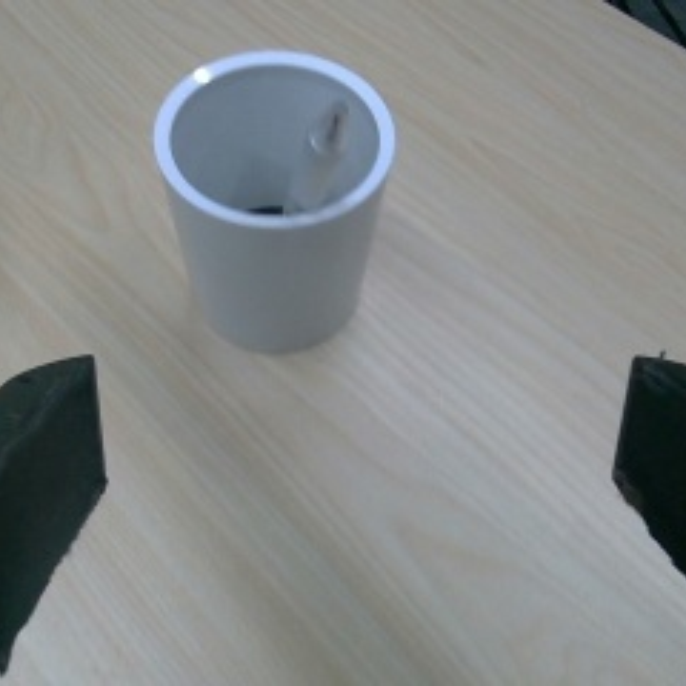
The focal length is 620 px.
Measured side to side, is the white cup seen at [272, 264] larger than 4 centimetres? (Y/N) Y.
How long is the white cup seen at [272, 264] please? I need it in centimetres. Best guess, 12.1 centimetres.
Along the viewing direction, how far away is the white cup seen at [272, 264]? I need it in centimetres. Around 22.2 centimetres.
